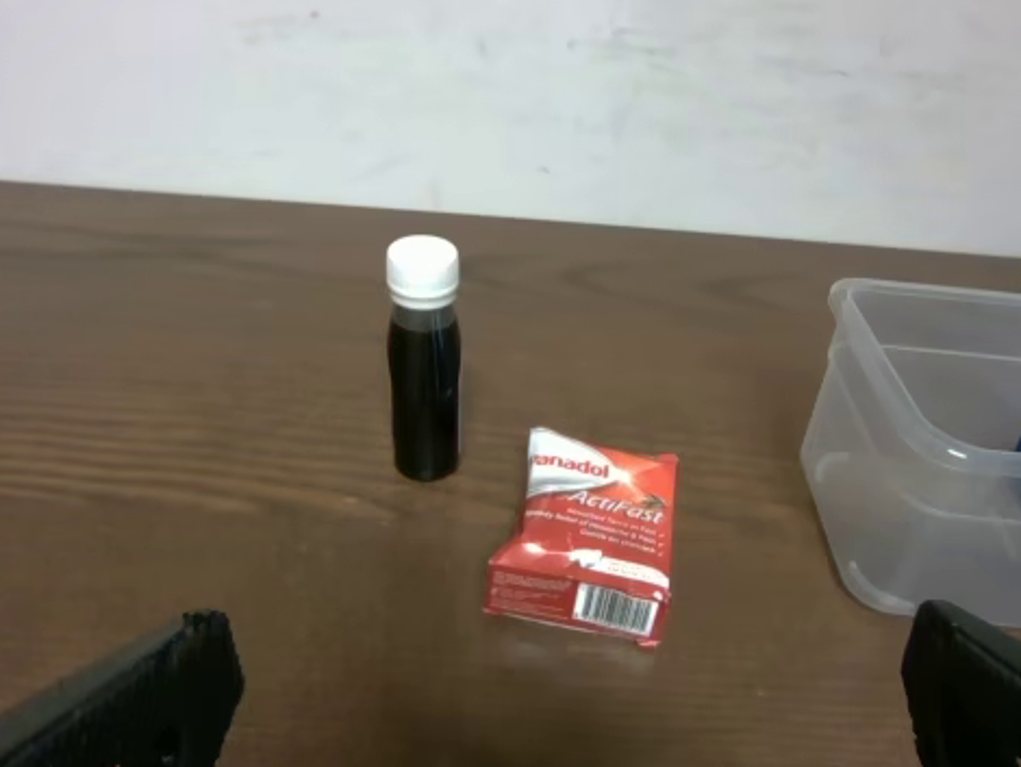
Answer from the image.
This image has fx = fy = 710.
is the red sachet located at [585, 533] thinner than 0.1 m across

yes

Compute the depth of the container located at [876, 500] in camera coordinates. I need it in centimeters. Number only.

28.4

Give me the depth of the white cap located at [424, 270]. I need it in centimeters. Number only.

28.3

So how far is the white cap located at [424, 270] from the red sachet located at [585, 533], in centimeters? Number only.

12.2

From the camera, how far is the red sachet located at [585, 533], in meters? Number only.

0.276

